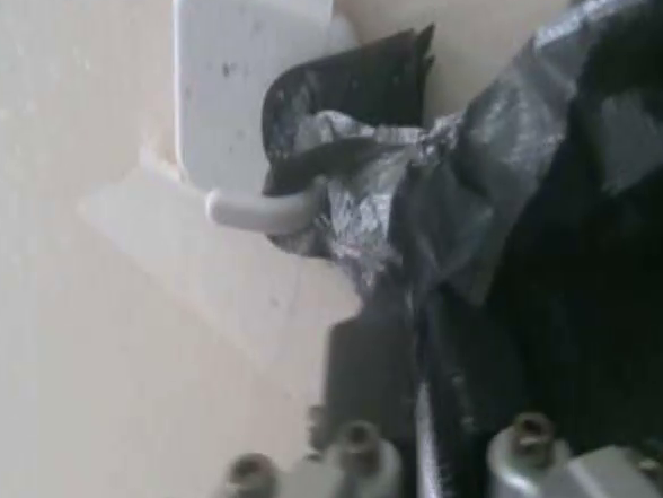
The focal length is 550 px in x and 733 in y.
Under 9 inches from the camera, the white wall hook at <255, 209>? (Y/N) Y.
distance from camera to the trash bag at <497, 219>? 4.6 inches.
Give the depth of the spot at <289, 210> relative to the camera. 5.2 inches.
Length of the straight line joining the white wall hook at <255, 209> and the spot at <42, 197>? 5.8 inches.
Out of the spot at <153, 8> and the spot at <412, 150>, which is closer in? The spot at <412, 150>.
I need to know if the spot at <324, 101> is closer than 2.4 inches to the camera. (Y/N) N.
